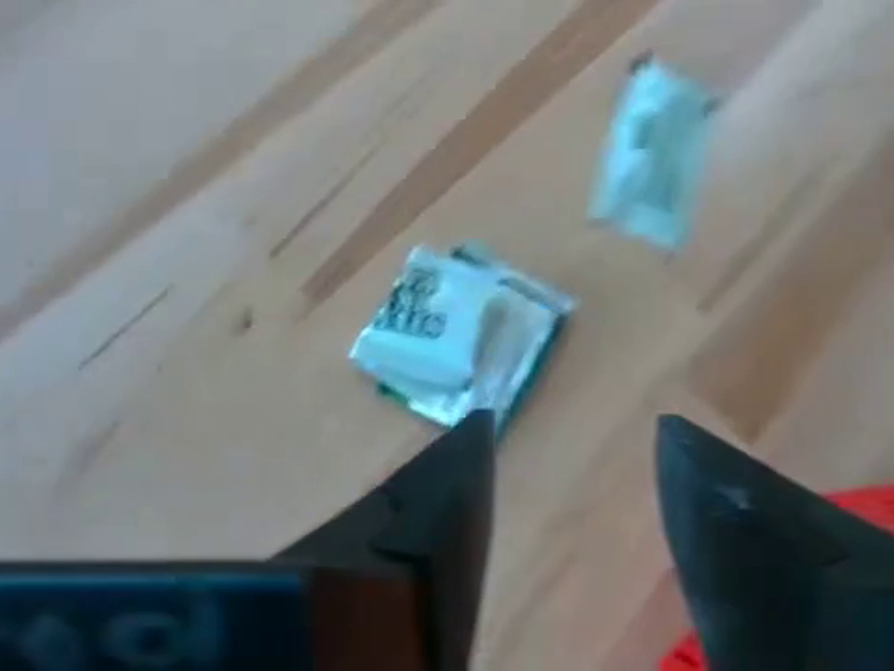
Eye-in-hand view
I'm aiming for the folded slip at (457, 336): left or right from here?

left

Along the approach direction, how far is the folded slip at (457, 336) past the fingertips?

roughly 2.7 inches

